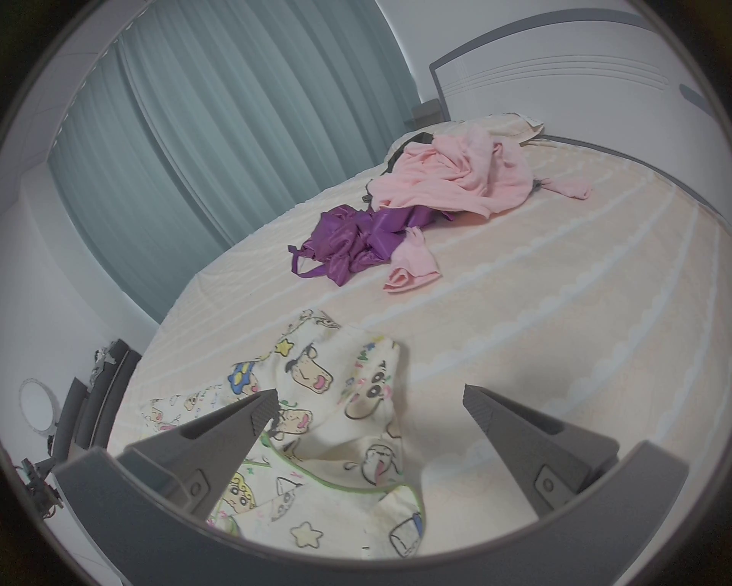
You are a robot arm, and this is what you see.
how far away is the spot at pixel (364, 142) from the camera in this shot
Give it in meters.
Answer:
Around 1.141 m
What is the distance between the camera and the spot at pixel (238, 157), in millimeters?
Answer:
Around 1012 mm
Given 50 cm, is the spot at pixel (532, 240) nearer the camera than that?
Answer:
Yes
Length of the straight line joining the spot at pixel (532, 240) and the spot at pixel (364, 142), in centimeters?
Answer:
Around 135.9 cm
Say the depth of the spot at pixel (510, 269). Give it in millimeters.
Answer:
Around 191 mm
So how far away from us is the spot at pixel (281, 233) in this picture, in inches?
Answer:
Around 27.6 in
